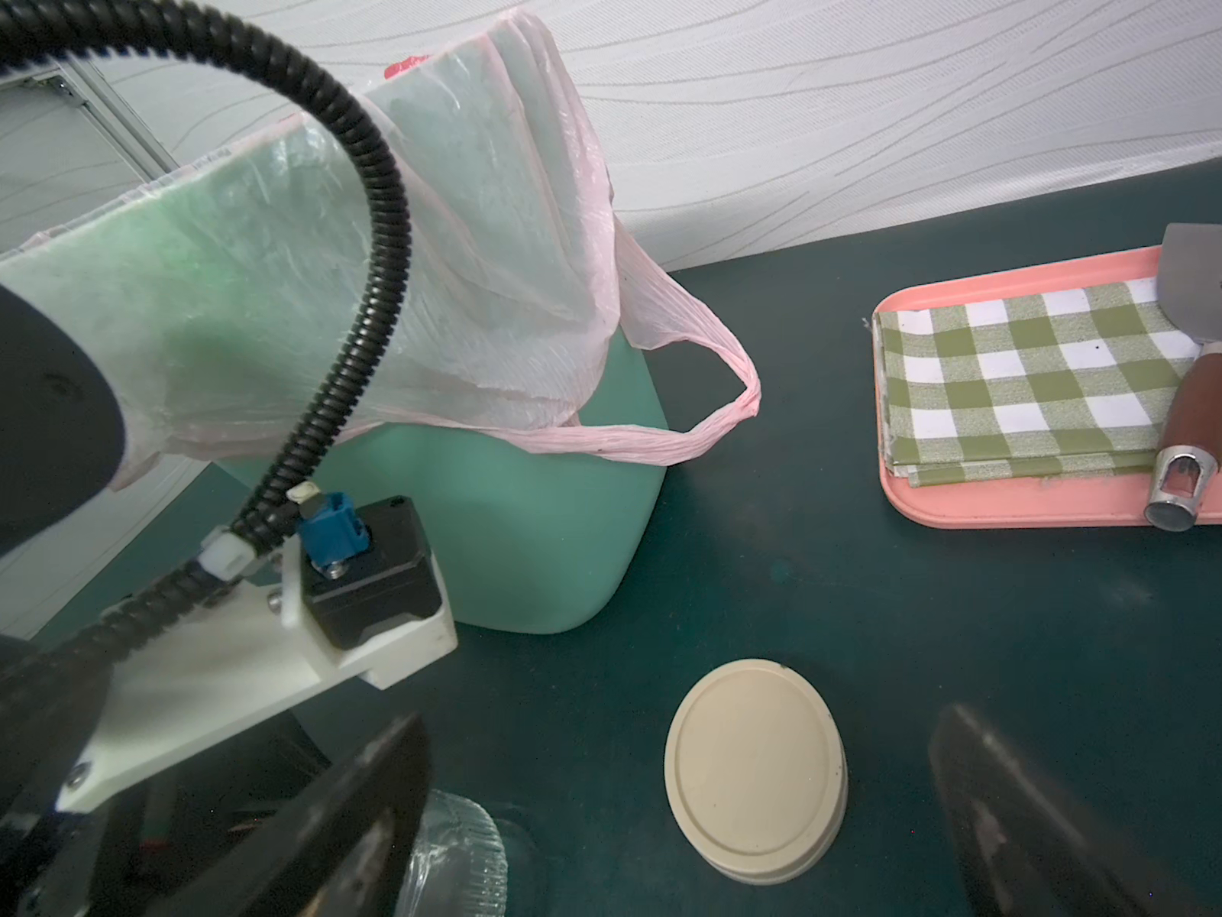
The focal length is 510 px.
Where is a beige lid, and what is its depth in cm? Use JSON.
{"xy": [752, 759], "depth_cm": 22.7}
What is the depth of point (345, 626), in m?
0.151
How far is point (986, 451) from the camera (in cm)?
30.0
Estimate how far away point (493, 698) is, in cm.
30.6
